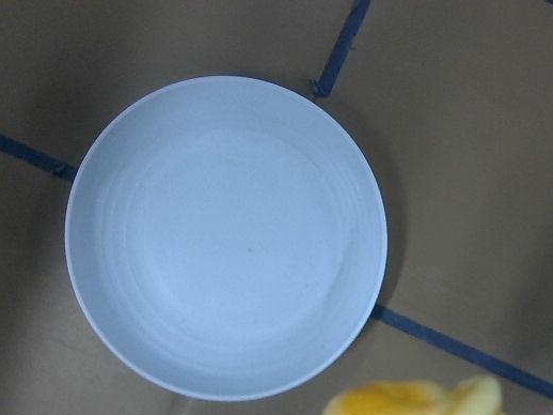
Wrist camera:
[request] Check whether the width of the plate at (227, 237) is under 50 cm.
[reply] Yes.
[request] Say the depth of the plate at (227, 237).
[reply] 13.0 in.
